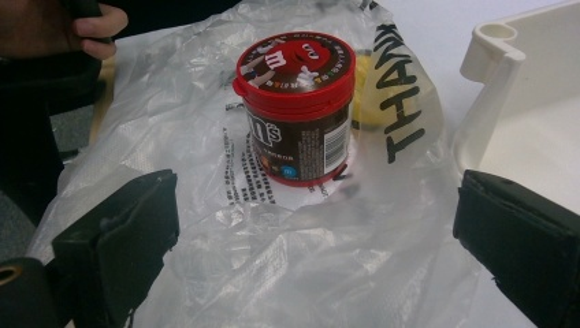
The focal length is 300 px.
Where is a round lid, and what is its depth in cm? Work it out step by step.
Pixel: (294, 71)
Endpoints: (237, 72), (353, 72)
Span in pixels = 353 - 237 = 116 px
Real span ≈ 6.0 cm
Depth = focal length · real span / span in pixels = 300 · 6.0 / 116 = 15.5 cm
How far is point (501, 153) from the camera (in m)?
0.20
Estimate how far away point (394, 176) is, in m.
0.17
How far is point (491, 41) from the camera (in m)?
0.14
